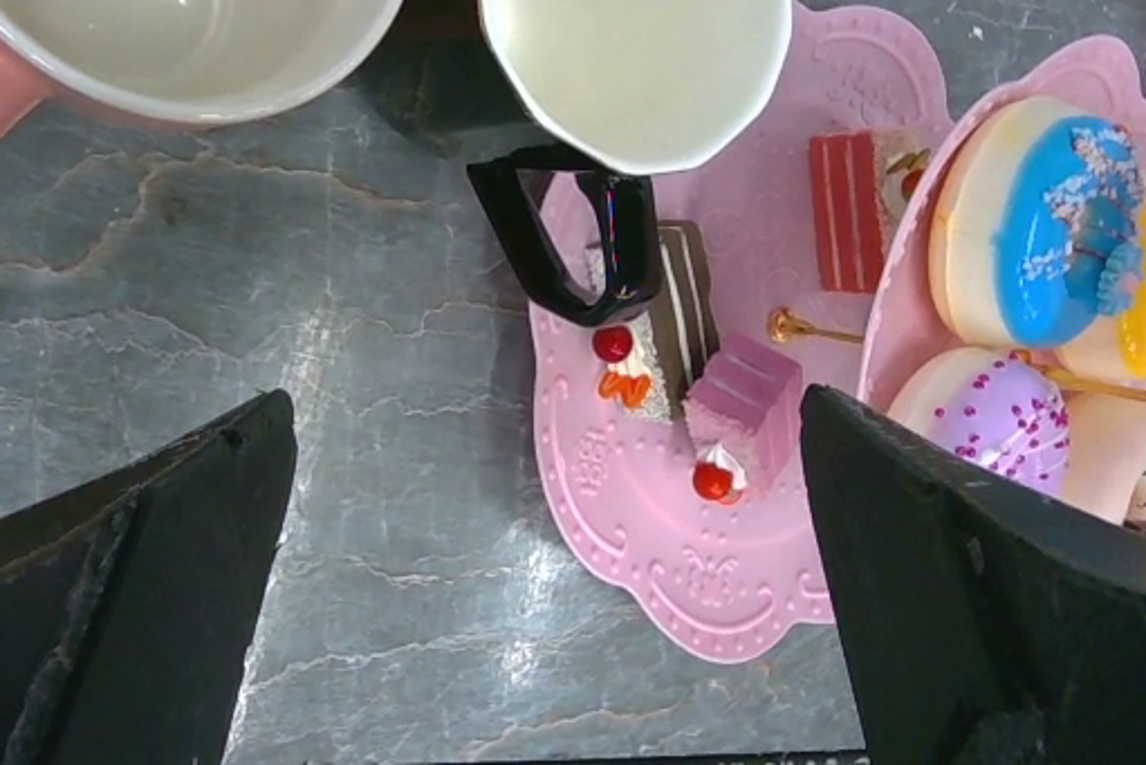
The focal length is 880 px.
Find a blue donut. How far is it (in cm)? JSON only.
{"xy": [1068, 252], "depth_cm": 22.1}
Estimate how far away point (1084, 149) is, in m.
0.215
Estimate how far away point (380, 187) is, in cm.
27.2
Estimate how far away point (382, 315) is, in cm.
27.7
